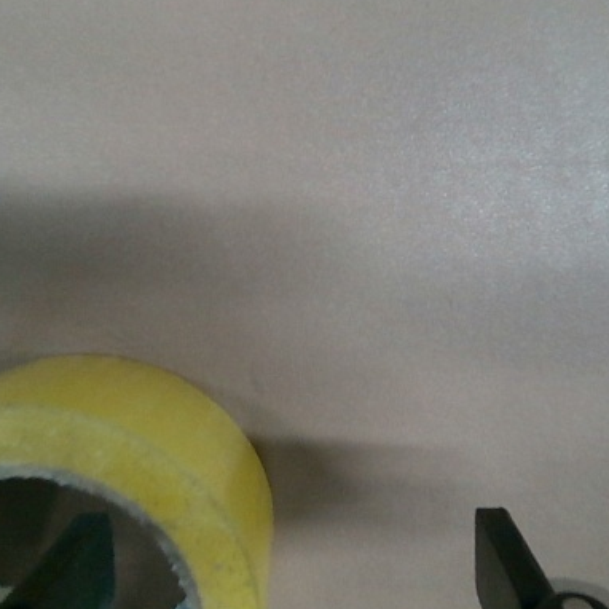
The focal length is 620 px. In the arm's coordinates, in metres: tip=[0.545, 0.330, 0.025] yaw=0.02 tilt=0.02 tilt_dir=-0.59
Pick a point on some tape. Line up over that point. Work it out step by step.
Tape: at (120, 431)
Where the gripper would land: (297, 487)
Offset right in the picture ≈ -0.037 m
Offset up in the picture ≈ 0.033 m
Picture right, in the arm's axes = (cos(yaw), sin(yaw)) = (cos(0.02), sin(0.02)) = (1.000, 0.020)
Picture up, in the arm's axes = (-sin(yaw), cos(yaw)) = (-0.020, 1.000)
Move = offset right · picture right + offset up · picture up = -0.037 · (1.000, 0.020) + 0.033 · (-0.020, 1.000) = (-0.038, 0.032) m
Goal = tip + move = (0.545, 0.330) + (-0.038, 0.032) = (0.507, 0.362) m
Distance to move = √((-0.038)² + 0.032²) = 0.050 m
Lined up before moving (within 0.02 m)? 0.050 ≥ 0.02, so no
